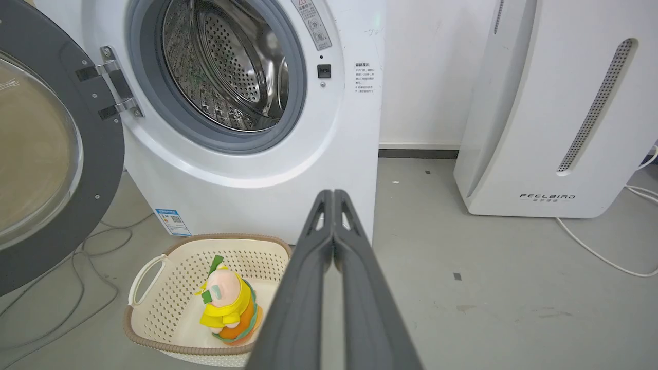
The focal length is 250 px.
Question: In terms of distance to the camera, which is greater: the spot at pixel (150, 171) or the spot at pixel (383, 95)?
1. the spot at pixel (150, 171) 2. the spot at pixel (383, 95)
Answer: 2

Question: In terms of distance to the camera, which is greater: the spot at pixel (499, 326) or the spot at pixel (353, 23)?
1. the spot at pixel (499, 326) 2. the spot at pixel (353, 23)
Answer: 1

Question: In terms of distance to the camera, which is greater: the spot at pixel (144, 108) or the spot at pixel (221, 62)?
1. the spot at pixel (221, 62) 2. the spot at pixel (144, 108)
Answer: 1

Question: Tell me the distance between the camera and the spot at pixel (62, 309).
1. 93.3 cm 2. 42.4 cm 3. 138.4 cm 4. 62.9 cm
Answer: 4

